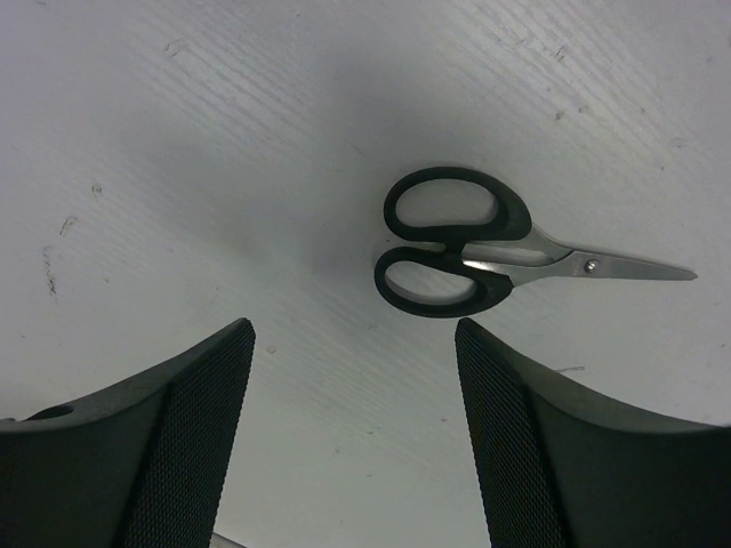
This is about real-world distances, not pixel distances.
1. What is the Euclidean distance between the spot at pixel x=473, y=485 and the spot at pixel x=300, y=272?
Roughly 14.5 cm
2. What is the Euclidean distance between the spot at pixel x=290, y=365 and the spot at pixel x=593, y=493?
Roughly 15.1 cm
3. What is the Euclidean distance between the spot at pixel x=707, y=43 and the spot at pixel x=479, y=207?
Roughly 7.9 cm
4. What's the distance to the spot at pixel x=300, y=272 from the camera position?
Roughly 17.5 cm
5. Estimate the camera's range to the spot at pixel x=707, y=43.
Roughly 12.8 cm
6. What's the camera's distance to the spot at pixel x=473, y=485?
Roughly 22.8 cm
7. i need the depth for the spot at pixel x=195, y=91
Roughly 14.5 cm
